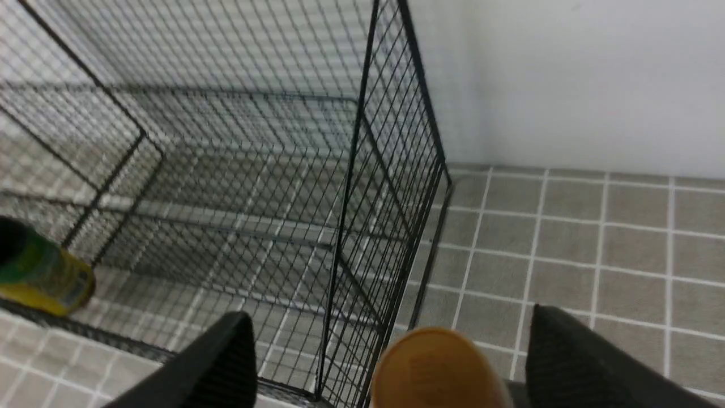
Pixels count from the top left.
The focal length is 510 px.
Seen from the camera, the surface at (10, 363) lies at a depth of 52.2 cm.
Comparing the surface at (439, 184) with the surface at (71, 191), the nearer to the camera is the surface at (439, 184).
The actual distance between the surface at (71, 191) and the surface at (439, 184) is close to 46.6 cm.
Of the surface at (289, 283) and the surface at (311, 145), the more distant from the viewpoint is the surface at (311, 145).
